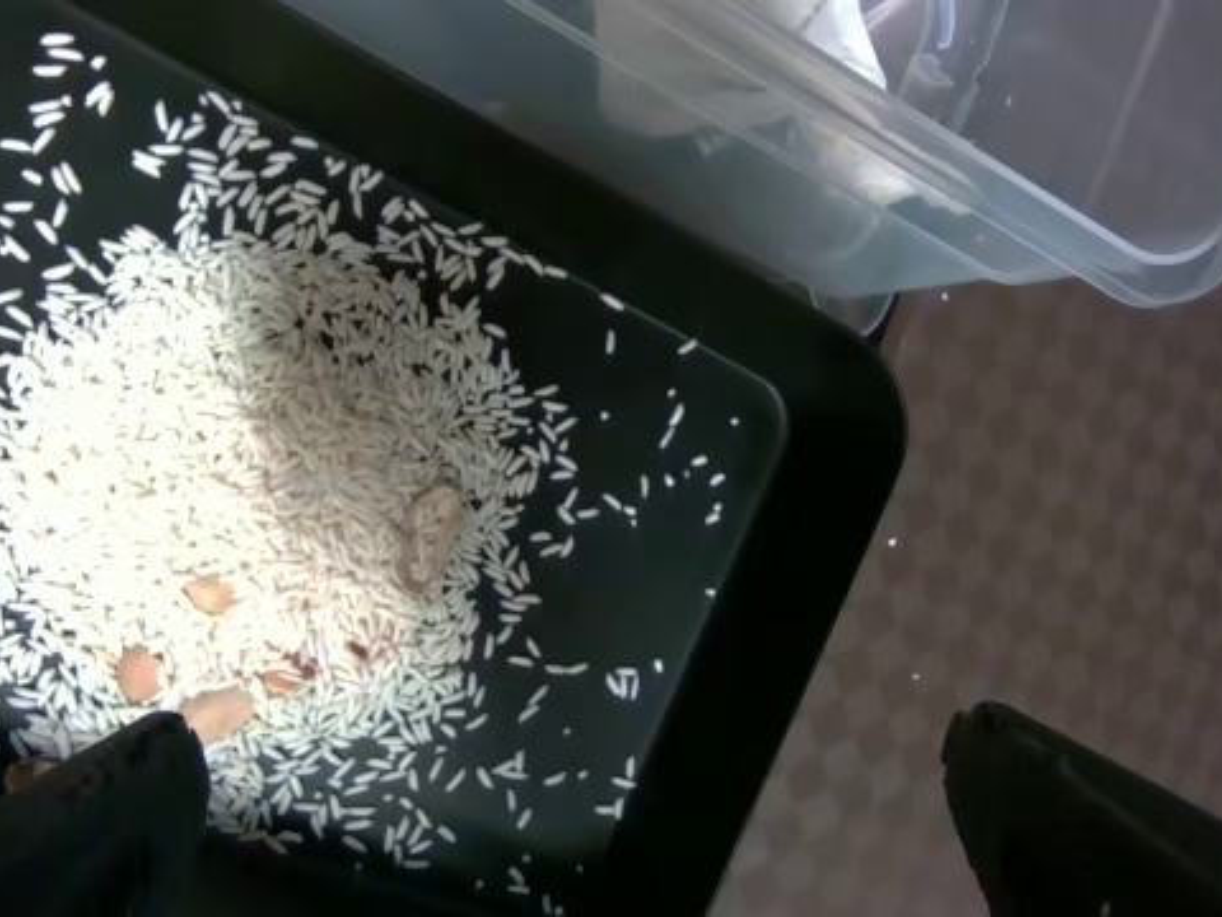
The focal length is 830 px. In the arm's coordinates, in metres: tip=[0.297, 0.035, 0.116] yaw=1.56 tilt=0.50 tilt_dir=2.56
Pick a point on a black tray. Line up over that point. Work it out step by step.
Black tray: at (294, 72)
Going straight down, the gripper lands at: (429, 574)
Gap right in the picture ≈ -0.033 m
Gap up in the picture ≈ 0.116 m
Picture right, in the arm's axes = (cos(yaw), sin(yaw)) = (cos(1.56), sin(1.56)) = (0.011, 1.000)
Picture up, in the arm's axes = (-sin(yaw), cos(yaw)) = (-1.000, 0.011)
Move = gap right × picture right + gap up × picture up = -0.033 × (0.011, 1.000) + 0.116 × (-1.000, 0.011) = (-0.116, -0.032) m
Goal = tip + move = (0.297, 0.035) + (-0.116, -0.032) = (0.181, 0.003) m
Length of the move = √((-0.116)² + (-0.032)²) = 0.120 m
Lined up to begin with (within 0.02 m)? 0.120 ≥ 0.02, so no
